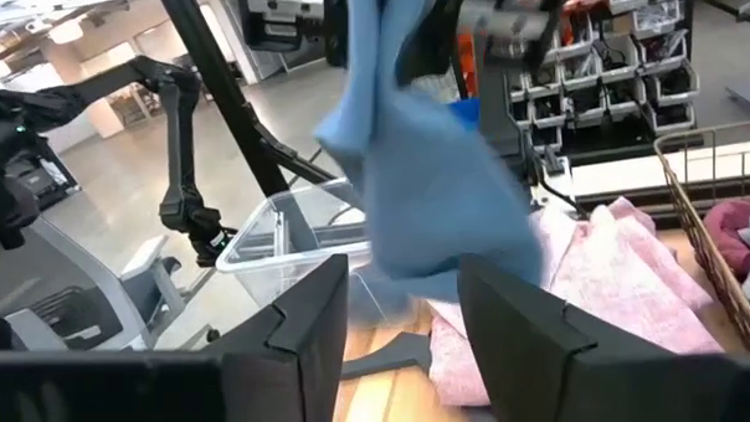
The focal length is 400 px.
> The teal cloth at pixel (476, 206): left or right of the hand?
Right.
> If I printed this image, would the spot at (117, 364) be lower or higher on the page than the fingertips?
Lower.
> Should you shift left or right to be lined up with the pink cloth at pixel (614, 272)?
Right.
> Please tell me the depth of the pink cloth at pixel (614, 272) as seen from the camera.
37.4 centimeters.
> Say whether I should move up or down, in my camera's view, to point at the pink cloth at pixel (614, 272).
Down.
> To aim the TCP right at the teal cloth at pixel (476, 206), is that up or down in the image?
Up.
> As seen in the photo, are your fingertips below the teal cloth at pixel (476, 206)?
Yes.
